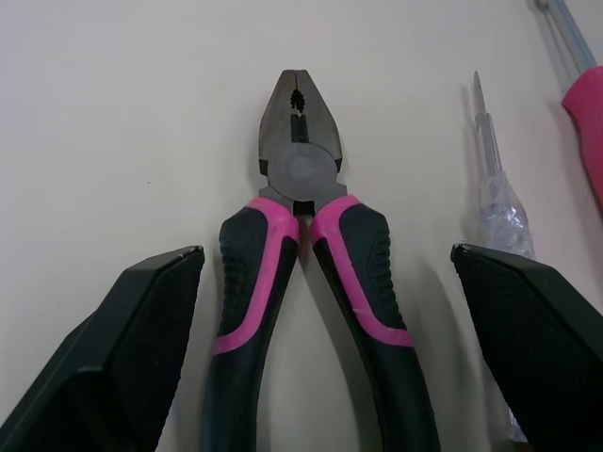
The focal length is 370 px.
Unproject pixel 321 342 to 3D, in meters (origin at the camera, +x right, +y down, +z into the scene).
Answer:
(0.007, 0.032, 0.105)

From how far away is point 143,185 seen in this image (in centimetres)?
12.3

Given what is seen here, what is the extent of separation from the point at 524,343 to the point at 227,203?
9.1 cm

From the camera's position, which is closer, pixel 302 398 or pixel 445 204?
pixel 302 398

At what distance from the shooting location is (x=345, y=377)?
10.1 centimetres

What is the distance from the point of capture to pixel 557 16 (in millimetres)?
179

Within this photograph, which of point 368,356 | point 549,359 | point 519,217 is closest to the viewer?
point 549,359

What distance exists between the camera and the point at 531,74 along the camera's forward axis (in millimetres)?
162

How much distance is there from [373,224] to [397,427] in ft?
0.158

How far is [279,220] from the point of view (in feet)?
0.323

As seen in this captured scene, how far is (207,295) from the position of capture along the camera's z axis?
0.362 feet

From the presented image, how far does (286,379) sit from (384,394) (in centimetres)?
2.8

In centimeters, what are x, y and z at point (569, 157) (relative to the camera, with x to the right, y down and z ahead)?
(10.4, -2.6, 14.0)

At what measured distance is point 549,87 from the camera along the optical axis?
0.523 ft

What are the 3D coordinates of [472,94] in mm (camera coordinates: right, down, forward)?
(72, -55, 153)

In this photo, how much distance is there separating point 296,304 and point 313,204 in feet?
0.098

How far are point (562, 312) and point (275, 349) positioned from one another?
6.9cm

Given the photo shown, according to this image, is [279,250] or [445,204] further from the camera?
[445,204]

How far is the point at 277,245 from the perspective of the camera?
96 millimetres

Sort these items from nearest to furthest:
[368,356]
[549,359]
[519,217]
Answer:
[549,359]
[368,356]
[519,217]

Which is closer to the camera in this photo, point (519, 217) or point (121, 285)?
point (121, 285)

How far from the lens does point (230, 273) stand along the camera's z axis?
0.310ft

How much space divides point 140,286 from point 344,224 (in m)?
0.052
